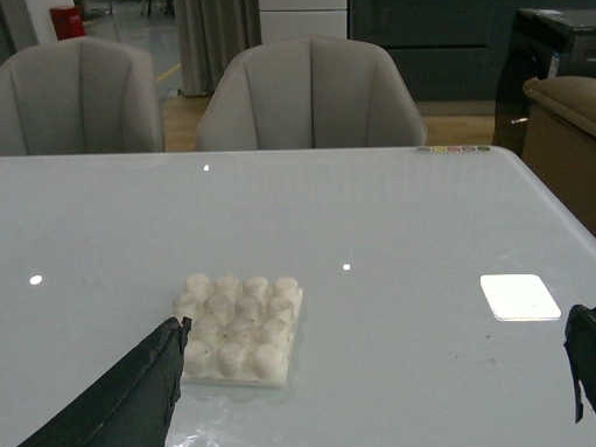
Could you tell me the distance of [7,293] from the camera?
542 mm

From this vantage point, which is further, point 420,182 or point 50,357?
point 420,182

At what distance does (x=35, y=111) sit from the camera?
1.091 meters

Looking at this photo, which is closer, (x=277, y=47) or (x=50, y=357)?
(x=50, y=357)

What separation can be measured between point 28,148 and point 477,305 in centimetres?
107.7

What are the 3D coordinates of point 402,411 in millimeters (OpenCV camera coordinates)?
(88, 158, 387)

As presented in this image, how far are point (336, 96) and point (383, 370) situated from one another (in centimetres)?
71.2

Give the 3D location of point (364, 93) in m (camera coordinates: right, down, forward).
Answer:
(0.143, -0.278, 0.987)

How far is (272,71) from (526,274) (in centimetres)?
69.9

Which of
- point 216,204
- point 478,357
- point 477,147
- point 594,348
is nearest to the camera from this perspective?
point 594,348

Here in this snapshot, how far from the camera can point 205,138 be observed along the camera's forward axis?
957mm

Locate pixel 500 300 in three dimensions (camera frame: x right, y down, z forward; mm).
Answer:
(223, 84, 499)

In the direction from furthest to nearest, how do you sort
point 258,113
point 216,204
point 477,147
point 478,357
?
point 258,113, point 477,147, point 216,204, point 478,357

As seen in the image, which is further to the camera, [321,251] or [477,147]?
[477,147]

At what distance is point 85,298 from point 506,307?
0.462 m

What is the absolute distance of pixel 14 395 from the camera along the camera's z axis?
41.3 cm

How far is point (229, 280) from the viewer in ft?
1.714

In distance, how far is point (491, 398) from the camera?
39.2cm

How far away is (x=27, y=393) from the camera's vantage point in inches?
16.26

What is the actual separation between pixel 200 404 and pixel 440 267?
1.041 feet

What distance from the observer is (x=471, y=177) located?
76.7cm

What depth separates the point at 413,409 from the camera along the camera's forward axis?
0.388 metres

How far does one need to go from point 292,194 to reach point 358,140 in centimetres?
33.1
